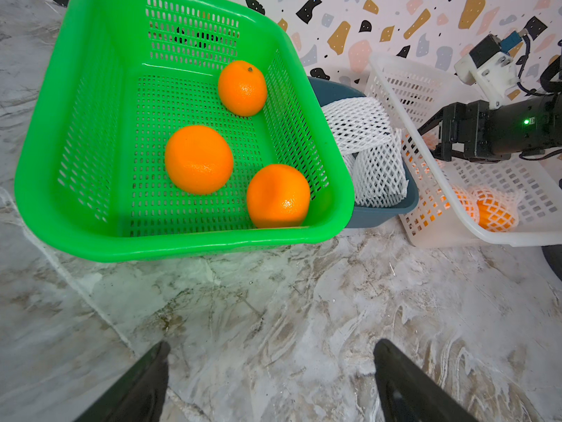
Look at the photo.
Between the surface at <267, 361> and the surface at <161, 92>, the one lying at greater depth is the surface at <161, 92>.
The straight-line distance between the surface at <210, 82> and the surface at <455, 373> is 51.1 cm.
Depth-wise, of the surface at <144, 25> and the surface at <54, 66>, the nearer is the surface at <54, 66>.
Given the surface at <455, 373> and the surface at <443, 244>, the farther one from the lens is the surface at <443, 244>.
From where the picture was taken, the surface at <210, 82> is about 39.4 cm away.
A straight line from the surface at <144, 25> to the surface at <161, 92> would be 8.0 cm long.
